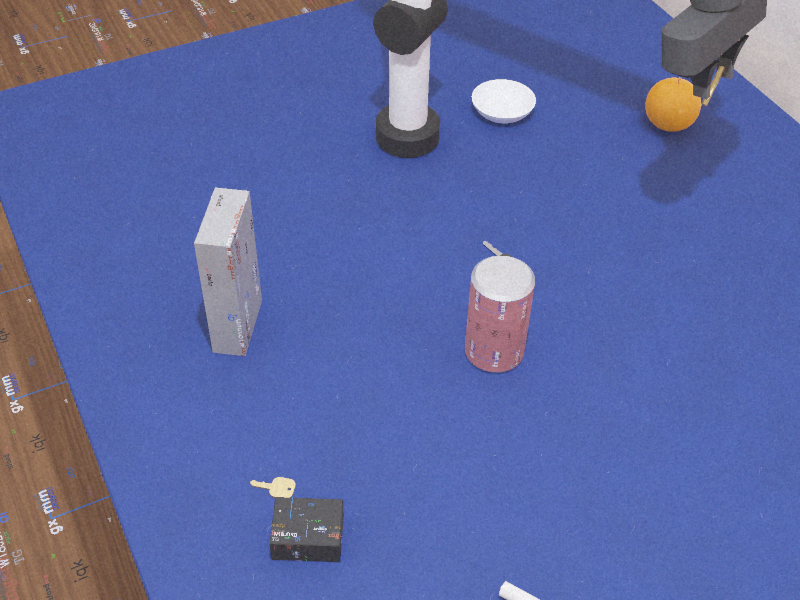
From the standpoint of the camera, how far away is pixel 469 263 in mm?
1297

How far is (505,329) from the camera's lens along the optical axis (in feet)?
3.693

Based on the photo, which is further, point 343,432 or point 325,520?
point 343,432

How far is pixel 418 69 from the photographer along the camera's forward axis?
1.346m

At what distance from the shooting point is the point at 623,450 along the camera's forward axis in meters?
1.115

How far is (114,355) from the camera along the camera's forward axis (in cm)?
119.1

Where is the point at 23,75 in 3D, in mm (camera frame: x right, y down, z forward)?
(-933, -557, 2678)

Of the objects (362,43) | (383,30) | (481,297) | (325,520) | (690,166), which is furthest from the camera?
(362,43)

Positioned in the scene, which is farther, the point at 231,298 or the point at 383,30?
the point at 383,30

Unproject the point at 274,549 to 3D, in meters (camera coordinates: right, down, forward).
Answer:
(-0.117, 0.233, 1.008)

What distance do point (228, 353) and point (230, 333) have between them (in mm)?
35

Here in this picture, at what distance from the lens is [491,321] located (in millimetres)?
1119

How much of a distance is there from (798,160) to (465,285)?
0.512 m

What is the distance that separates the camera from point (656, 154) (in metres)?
1.442

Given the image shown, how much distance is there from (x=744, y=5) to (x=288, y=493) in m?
0.675

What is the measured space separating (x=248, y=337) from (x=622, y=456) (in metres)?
0.423

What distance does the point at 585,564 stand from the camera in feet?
3.364
